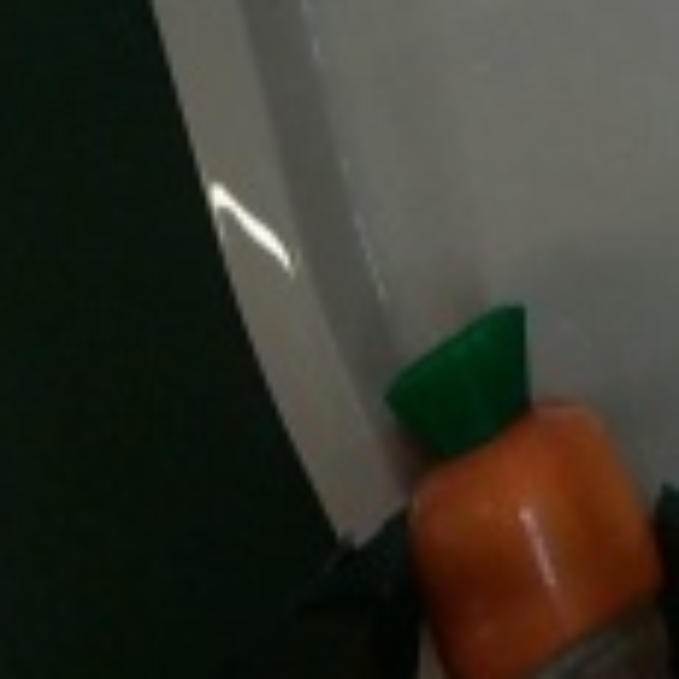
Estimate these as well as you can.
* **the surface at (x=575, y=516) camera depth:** 12.5cm.
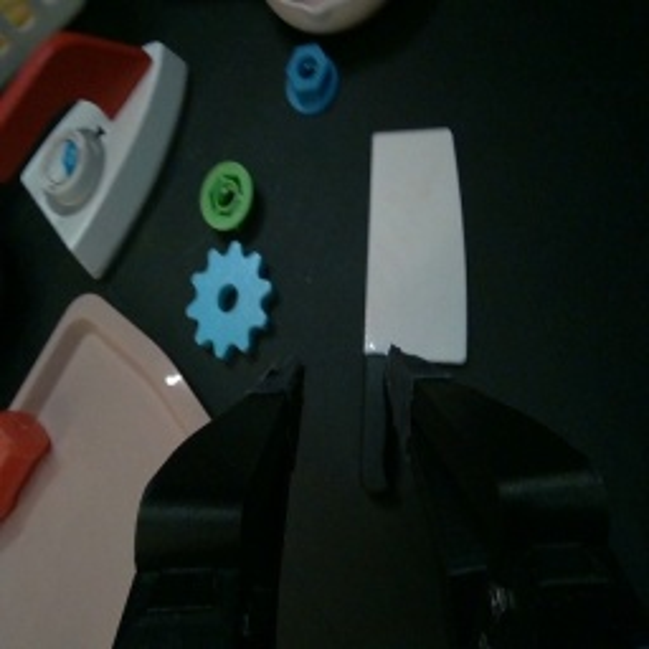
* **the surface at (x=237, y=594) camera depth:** 6.8cm.
